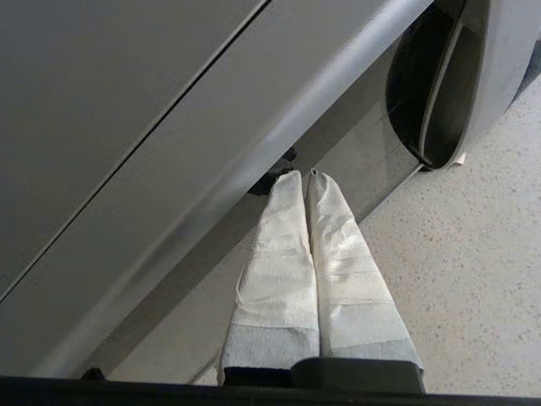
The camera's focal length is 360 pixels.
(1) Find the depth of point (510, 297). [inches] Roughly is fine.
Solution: 12 in
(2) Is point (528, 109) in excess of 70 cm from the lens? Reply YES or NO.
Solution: NO
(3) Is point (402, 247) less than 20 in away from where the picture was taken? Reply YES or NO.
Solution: YES
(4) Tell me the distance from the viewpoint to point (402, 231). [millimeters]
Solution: 341 mm
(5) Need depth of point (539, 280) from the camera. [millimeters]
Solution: 300 mm
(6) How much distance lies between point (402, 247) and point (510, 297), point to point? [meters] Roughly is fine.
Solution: 0.09 m
